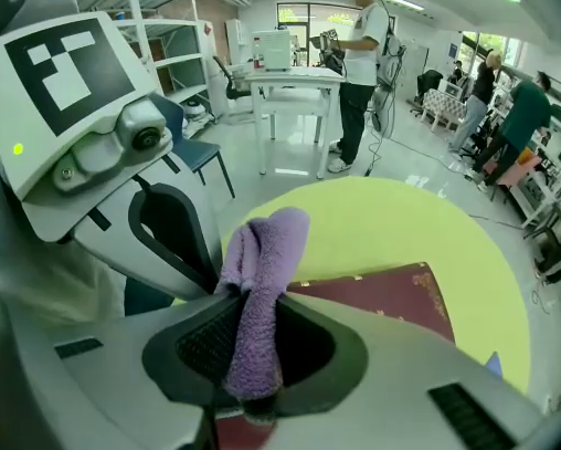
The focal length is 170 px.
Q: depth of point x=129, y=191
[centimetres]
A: About 7.4 centimetres from the camera.
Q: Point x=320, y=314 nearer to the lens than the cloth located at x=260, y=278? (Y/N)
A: Y
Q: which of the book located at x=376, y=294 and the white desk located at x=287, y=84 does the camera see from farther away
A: That's the white desk.
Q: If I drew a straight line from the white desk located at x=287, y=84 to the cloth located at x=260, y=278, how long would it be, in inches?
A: Around 45.0 inches, point to point.
